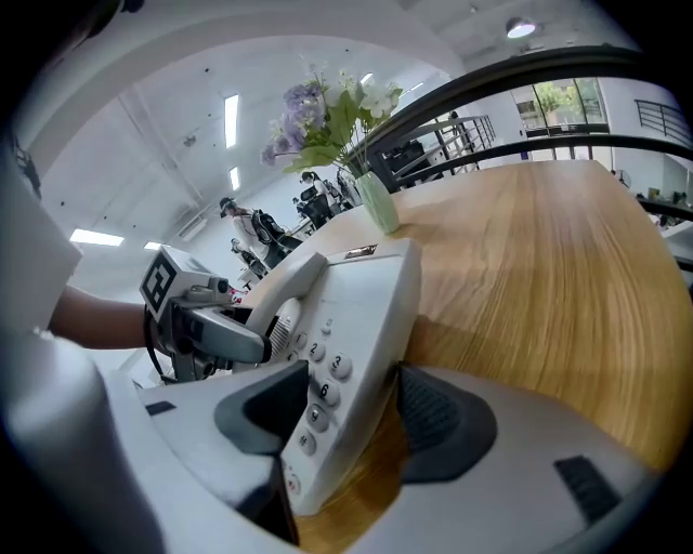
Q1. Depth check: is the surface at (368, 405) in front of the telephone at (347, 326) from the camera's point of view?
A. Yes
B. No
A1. A. Yes

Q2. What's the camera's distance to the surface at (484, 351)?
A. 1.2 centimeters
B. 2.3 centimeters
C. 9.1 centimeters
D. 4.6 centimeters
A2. C. 9.1 centimeters

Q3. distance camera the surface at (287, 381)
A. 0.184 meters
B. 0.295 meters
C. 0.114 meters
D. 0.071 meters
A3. D. 0.071 meters

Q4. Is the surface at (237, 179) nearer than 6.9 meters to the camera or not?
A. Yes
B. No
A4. A. Yes

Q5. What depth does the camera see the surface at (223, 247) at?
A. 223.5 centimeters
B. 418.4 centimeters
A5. B. 418.4 centimeters

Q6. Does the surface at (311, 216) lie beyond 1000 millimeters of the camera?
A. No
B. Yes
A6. B. Yes

